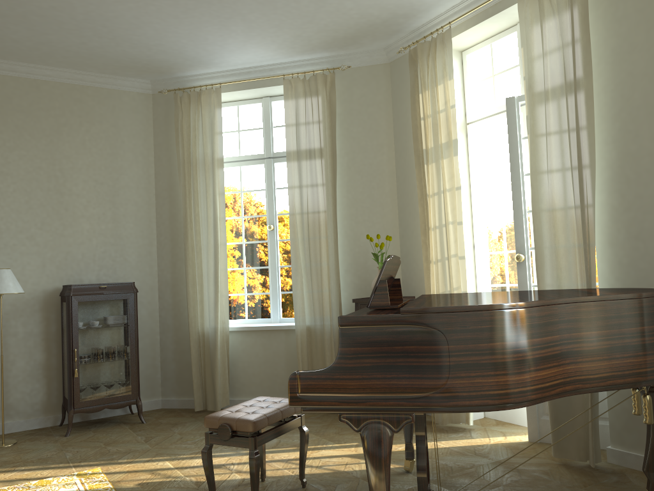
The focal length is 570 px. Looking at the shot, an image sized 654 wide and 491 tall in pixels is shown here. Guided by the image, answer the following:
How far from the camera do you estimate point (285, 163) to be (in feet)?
20.8

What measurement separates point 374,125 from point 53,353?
3968 mm

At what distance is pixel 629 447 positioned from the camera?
3.71 metres

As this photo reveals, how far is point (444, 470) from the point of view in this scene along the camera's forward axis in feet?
12.5

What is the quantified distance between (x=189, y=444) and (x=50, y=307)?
2140mm

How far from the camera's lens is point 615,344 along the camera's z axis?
2711mm

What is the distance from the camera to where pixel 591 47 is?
12.2 ft

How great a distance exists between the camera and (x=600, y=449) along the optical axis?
3.73m

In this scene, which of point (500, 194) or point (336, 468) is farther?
point (500, 194)

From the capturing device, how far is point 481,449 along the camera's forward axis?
4218mm

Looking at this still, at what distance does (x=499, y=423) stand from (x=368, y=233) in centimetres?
215

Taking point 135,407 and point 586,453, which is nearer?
point 586,453

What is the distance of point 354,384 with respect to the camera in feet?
8.21

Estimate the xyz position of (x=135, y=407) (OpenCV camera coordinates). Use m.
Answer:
(-2.04, 1.72, 6.03)

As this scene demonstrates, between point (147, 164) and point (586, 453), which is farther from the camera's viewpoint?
point (147, 164)

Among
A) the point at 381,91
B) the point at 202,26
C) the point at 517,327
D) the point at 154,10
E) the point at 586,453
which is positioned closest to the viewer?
the point at 517,327

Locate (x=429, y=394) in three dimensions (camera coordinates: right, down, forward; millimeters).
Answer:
(440, 637, 2429)

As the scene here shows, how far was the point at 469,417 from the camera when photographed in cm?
464

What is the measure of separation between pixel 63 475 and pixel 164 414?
71.9 inches

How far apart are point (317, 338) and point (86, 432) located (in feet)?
7.65

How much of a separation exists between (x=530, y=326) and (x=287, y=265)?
4.00m

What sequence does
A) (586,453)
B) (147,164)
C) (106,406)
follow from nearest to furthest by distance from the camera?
(586,453) < (106,406) < (147,164)

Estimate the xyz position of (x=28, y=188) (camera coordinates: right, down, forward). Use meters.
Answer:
(-2.98, -0.56, 5.66)
